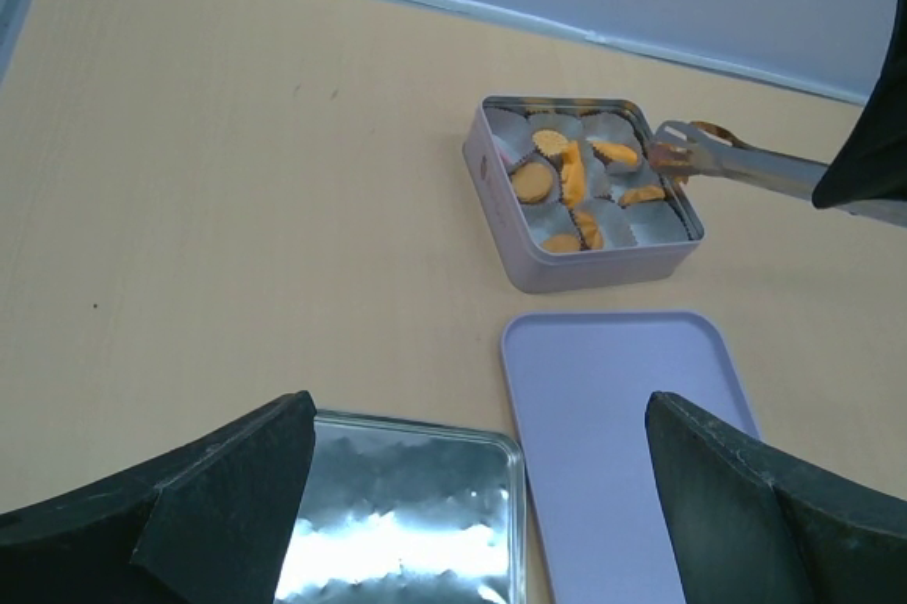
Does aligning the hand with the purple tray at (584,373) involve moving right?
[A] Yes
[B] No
[A] Yes
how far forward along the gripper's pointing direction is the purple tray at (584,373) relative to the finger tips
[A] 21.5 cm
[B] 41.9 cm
[A] 21.5 cm
